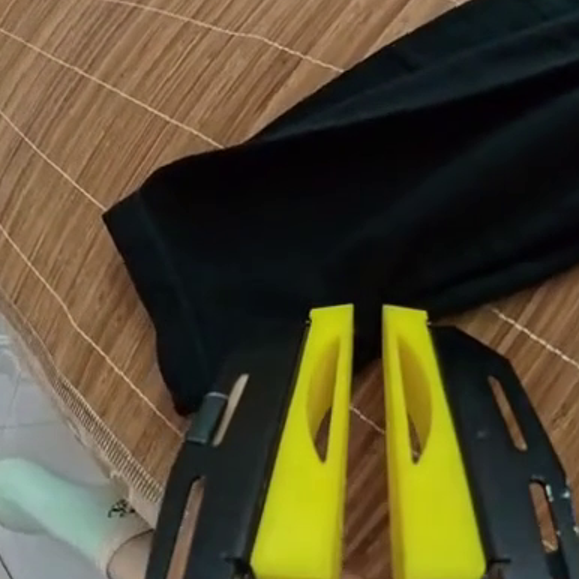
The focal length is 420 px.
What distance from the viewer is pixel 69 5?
40.8 cm

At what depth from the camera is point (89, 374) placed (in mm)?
298

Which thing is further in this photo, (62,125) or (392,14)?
(62,125)

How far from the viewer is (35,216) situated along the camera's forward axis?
0.352m

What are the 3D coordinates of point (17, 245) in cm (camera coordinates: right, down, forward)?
(-25.5, -4.3, 35.8)

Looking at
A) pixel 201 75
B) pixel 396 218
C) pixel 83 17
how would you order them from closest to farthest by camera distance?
1. pixel 396 218
2. pixel 201 75
3. pixel 83 17

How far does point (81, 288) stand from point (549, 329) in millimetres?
316

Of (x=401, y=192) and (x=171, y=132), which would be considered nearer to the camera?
(x=401, y=192)

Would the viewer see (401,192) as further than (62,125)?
No

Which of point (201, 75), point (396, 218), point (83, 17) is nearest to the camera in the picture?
point (396, 218)

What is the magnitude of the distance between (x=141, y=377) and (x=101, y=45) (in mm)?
315

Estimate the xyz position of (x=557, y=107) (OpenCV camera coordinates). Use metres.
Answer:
(0.132, -0.097, 0.177)

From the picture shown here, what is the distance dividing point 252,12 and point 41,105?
9.61 inches

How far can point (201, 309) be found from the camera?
26.1 centimetres

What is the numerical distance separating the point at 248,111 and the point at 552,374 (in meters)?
0.243

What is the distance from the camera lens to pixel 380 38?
24.3 centimetres

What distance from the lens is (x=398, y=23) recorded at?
0.240 m

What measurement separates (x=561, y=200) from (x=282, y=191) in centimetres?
15.6

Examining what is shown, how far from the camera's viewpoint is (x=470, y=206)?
0.192m

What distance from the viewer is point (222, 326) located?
0.254 meters

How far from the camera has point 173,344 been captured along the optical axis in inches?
10.41

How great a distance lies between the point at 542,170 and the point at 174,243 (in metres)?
0.223

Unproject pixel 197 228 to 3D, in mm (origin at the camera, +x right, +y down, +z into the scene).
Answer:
(-60, -39, 274)
